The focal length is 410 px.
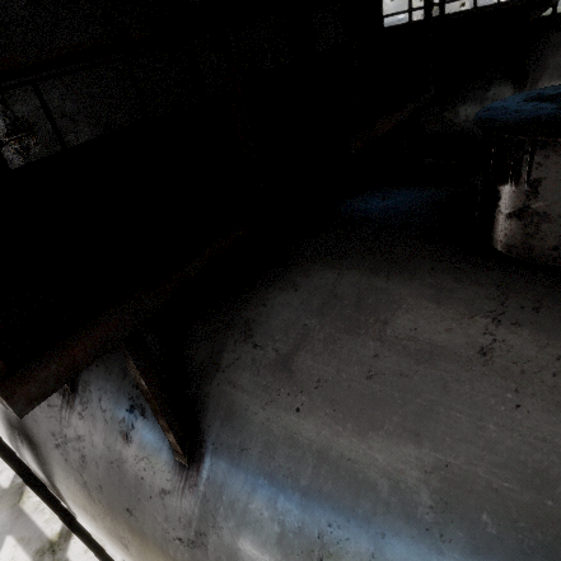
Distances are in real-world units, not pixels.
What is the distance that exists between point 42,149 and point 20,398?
1015 cm

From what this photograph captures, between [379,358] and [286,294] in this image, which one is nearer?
[379,358]

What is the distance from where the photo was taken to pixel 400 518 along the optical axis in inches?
52.6

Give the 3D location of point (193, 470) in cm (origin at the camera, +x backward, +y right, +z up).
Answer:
(-186, -41, -90)

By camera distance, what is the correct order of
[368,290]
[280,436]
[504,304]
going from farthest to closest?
[368,290]
[280,436]
[504,304]

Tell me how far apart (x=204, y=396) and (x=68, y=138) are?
33.2 feet

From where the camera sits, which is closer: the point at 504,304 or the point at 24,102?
the point at 504,304

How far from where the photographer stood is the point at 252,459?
5.54ft

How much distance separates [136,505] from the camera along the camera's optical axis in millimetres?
2120

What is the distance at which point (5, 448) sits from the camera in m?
2.63

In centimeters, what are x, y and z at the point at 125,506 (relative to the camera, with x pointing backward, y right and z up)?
(-219, -88, -129)

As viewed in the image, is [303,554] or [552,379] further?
[303,554]

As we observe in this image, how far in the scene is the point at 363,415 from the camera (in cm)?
151

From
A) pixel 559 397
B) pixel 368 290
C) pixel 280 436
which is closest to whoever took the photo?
pixel 559 397

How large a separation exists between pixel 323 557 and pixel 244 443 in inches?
20.8

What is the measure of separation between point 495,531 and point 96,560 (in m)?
5.07

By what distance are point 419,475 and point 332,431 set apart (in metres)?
0.34

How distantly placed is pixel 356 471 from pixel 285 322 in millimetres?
702

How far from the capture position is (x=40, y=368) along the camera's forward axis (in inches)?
47.0

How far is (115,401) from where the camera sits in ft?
7.39

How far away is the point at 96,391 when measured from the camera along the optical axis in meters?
2.36

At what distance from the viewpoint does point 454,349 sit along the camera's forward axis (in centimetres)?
149

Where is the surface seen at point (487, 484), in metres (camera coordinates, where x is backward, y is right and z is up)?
(-1.25, 0.65, -0.64)
